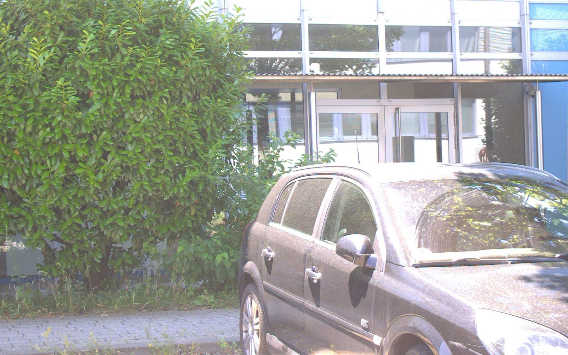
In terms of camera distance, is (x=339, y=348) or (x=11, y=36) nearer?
(x=339, y=348)

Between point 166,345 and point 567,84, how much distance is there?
32.6ft

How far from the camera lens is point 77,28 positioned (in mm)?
9668

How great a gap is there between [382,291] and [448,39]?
12.3 meters

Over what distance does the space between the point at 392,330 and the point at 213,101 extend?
5726 millimetres

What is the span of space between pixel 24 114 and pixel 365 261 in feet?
16.4

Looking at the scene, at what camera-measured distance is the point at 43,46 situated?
30.6 feet

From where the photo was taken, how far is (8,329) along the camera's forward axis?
872cm

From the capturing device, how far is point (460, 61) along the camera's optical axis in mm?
15278

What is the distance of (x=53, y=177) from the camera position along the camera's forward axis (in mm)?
9363

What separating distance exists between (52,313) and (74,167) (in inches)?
53.7

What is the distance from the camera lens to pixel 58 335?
8.43 metres

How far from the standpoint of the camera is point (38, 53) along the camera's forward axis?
9.16 m

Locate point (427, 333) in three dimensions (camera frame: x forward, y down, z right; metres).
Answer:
(4.57, 0.72, 0.66)

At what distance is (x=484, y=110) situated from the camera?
17307 mm

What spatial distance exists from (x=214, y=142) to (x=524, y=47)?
7.30 meters

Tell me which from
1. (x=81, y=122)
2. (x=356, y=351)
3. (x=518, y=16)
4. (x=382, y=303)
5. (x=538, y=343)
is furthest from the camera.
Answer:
(x=518, y=16)

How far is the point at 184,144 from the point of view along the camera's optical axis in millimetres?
9995

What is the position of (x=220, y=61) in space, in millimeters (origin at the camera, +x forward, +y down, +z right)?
(10382, -1142, -631)

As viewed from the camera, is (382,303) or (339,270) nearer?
(382,303)

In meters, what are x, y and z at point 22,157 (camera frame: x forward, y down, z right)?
(9.37, -0.15, -2.40)

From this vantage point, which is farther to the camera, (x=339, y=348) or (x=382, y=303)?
(x=339, y=348)

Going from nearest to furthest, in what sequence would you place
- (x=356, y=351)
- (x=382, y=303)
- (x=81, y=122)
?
(x=382, y=303) < (x=356, y=351) < (x=81, y=122)
